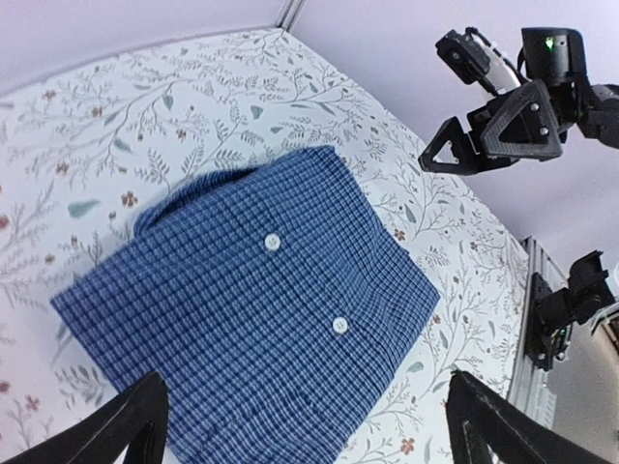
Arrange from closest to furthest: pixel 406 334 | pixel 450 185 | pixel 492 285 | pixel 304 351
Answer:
pixel 304 351
pixel 406 334
pixel 492 285
pixel 450 185

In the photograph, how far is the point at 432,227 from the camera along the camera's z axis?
0.451m

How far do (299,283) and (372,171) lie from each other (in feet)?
0.826

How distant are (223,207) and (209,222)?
1.9cm

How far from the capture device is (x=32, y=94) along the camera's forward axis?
0.909 feet

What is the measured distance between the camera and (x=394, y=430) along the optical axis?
0.261 metres

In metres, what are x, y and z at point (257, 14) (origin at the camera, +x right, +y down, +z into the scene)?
(-0.100, -0.438, 0.576)

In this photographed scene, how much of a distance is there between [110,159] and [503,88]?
1.280 ft

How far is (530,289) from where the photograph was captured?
19.54 inches

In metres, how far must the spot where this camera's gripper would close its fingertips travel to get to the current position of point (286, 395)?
0.140

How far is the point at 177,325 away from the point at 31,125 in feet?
0.918

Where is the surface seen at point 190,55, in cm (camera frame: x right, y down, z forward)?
(-17.7, -26.2, 43.4)

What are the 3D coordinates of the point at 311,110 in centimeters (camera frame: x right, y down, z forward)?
(0.8, -17.6, 47.7)

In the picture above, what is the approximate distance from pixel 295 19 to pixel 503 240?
640 mm

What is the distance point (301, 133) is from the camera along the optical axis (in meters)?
0.435

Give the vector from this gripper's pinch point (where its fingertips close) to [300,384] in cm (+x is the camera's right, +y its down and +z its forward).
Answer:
(-0.5, 6.3, 12.9)

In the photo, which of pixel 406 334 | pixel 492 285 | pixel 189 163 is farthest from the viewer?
pixel 492 285

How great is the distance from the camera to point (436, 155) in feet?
1.064

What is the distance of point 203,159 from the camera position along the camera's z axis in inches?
13.35

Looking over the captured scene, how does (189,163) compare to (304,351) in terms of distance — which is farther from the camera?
(189,163)

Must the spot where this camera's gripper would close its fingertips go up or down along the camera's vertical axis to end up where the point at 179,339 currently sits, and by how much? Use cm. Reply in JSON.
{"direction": "down", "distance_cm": 2.4}

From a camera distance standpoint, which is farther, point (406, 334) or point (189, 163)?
point (189, 163)

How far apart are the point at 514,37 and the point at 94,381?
72.6 cm

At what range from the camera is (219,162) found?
0.345 m

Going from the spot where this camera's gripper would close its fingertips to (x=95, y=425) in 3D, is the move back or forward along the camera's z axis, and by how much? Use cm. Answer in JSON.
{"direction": "back", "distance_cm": 3.6}

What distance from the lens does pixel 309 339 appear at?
9.58 inches

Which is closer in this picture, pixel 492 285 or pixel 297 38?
pixel 492 285
